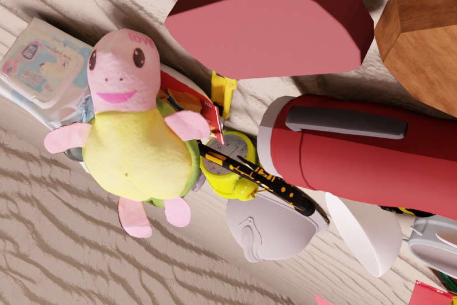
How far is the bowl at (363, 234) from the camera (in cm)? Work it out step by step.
Edge pixels: (327, 192), (382, 275)
Physical size ≈ 12.1 cm
Size in the image = sqrt((382 - 327)^2 + (275 - 192)^2) = 100 px
Focal length ≈ 520 px
Depth = focal length * physical size / size in the image = 520 * 12.1 / 100 = 62.9 cm
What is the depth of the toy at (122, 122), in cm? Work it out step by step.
Edge pixels: (121, 29), (142, 238)
Physical size ≈ 23.0 cm
Size in the image = sqrt((142 - 121)^2 + (238 - 29)^2) = 210 px
Depth = focal length * physical size / size in the image = 520 * 23.0 / 210 = 57.0 cm
